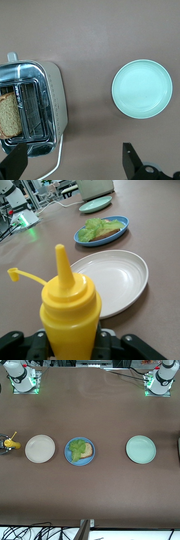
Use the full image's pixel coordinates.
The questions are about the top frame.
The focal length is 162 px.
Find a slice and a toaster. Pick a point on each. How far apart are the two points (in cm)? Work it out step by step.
Slice: at (7, 116), depth ≈ 38.6 cm
Toaster: at (53, 104), depth ≈ 41.2 cm
Offset in the image plane ≈ 10.9 cm
Depth offset = 41.2 - 38.6 = 2.6 cm
Straight-line distance = √(offset in the image plane² + depth offset²) = √(10.9² + 2.6²) = 11.2 cm
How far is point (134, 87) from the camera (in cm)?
55.4
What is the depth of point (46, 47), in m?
0.558
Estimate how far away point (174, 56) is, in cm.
53.8
